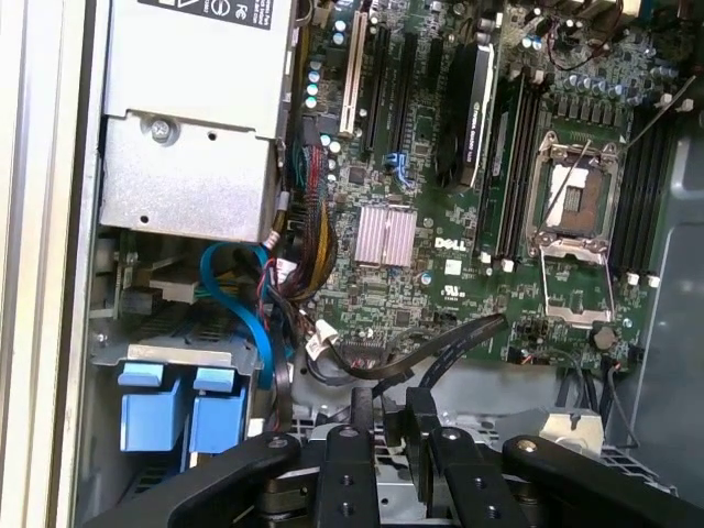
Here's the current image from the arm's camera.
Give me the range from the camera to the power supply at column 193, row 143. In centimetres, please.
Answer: 17.3 cm
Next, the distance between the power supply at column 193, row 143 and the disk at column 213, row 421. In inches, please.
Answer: 4.8 in
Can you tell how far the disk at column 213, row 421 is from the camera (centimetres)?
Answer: 19.4 cm
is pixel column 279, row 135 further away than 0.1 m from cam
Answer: yes
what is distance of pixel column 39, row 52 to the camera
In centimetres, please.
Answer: 15.4 cm
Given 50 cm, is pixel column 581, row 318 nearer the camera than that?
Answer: yes
